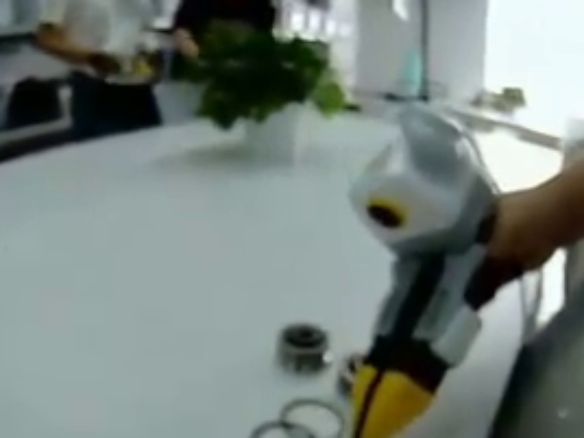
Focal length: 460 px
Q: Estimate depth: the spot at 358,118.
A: 186.2 cm
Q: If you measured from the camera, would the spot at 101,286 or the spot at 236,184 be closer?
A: The spot at 101,286
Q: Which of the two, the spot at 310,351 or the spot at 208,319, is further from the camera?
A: The spot at 208,319
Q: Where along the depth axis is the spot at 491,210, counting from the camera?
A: 27.6 cm
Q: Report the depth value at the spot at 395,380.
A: 24.5 cm
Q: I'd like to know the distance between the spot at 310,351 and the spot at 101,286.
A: 23.3 cm
